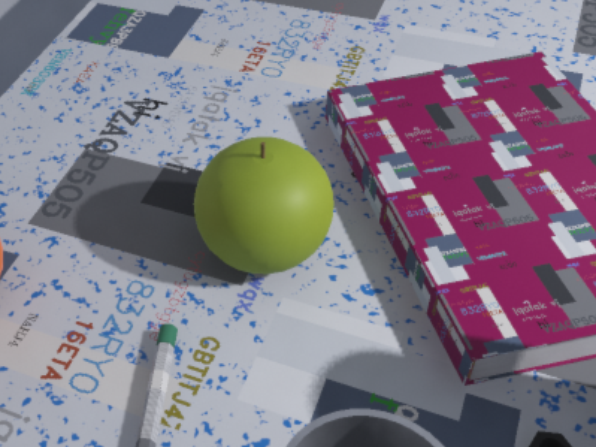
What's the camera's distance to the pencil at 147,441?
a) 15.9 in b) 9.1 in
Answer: a
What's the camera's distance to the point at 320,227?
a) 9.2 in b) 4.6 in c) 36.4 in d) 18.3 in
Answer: d
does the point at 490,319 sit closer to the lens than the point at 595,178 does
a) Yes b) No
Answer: a
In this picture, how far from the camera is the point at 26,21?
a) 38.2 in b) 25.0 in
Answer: a
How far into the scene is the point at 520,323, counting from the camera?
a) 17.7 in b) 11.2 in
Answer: a
